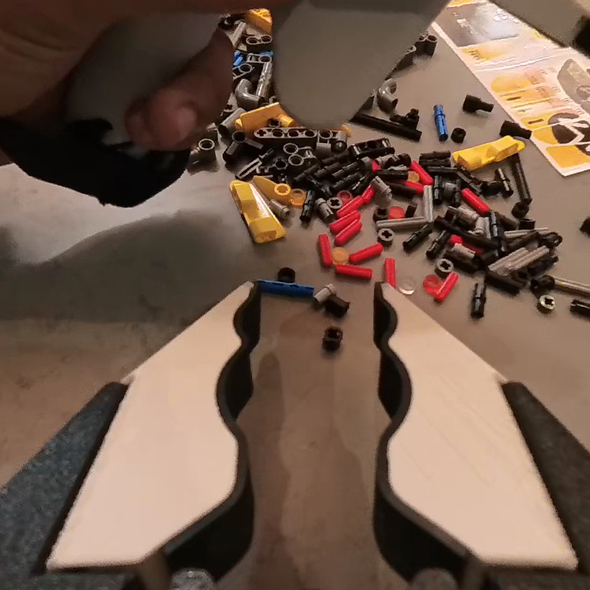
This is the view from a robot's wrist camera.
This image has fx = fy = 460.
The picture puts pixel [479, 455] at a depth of 7.4 cm.
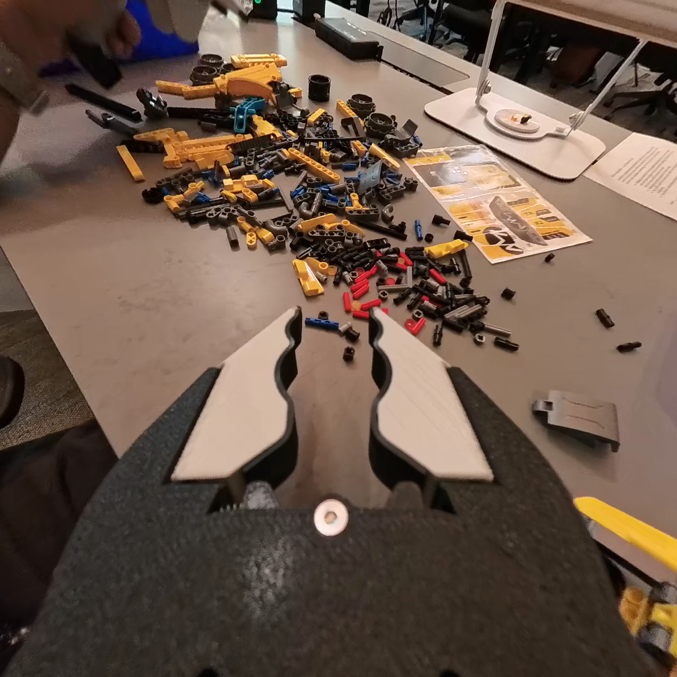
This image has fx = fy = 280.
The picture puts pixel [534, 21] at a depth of 128.4 cm.
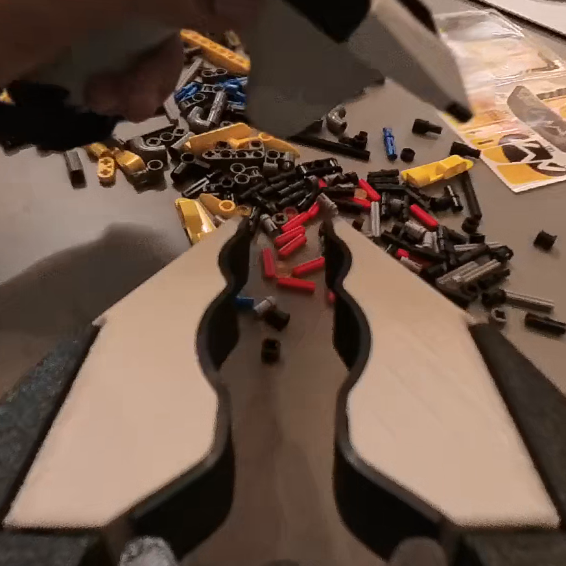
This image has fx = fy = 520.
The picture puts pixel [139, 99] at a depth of 18.4 cm.
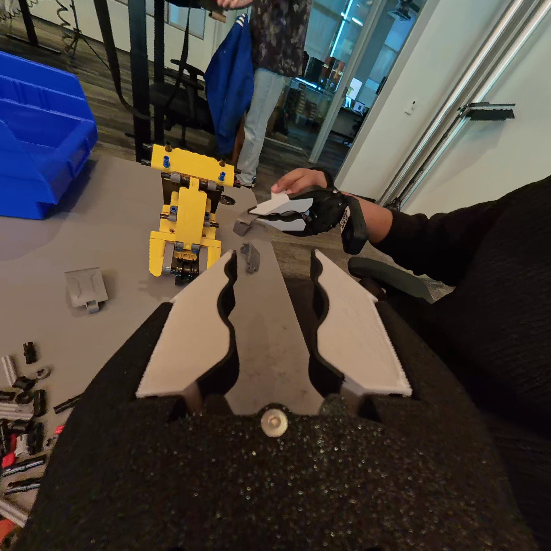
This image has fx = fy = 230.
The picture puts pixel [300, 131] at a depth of 497.3 cm.
